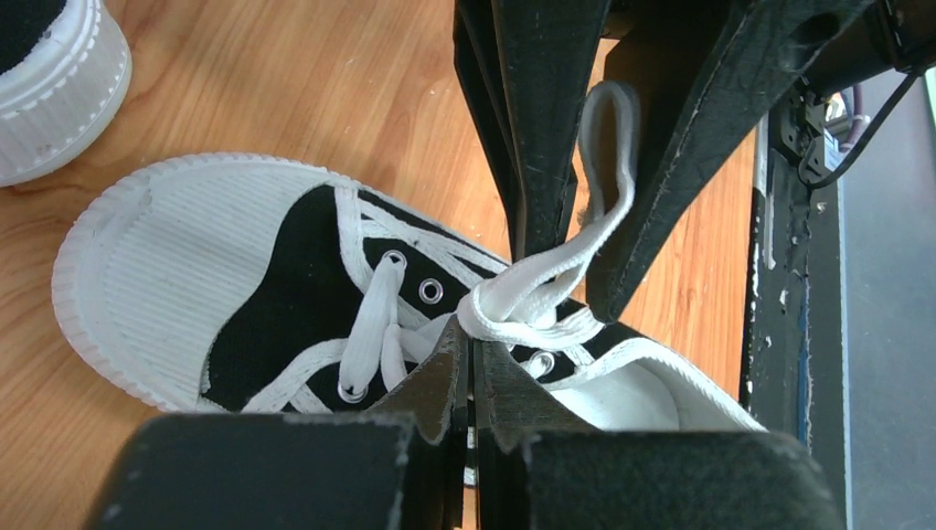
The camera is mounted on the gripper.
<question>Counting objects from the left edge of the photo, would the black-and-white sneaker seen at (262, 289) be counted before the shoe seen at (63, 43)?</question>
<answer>no</answer>
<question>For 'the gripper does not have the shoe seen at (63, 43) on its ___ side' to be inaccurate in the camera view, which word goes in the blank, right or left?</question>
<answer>left</answer>
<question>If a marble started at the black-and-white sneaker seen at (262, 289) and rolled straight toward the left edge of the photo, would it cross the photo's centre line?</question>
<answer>no</answer>
